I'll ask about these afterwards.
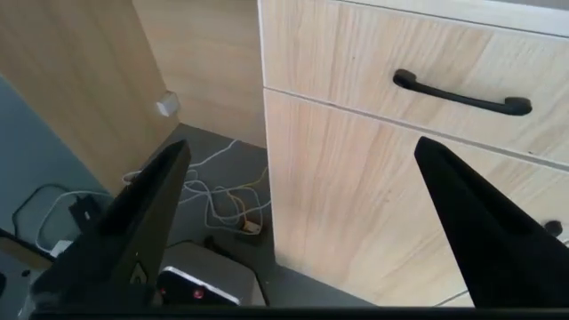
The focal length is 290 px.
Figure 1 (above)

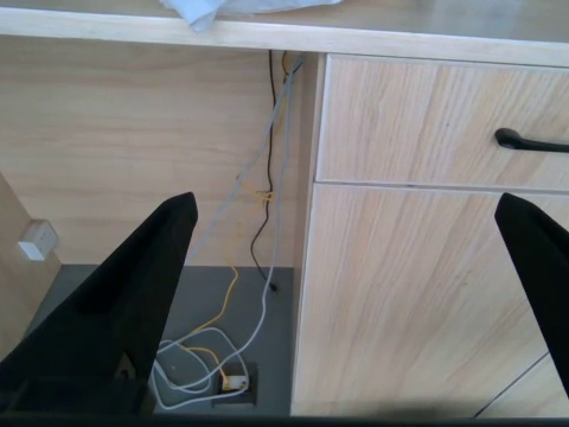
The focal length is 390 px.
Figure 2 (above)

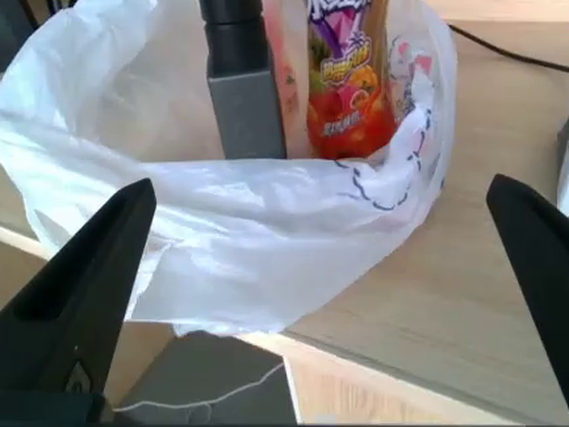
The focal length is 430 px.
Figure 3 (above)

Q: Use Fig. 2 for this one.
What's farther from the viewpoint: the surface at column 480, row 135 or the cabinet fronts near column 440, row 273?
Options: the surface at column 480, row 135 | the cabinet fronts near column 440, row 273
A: the cabinet fronts near column 440, row 273
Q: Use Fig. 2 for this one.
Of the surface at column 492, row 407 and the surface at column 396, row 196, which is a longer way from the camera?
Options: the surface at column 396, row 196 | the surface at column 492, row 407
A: the surface at column 492, row 407
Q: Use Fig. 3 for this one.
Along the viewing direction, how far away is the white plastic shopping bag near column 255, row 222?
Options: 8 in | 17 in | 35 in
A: 8 in
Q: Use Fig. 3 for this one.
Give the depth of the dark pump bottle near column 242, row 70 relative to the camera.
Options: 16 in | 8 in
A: 8 in
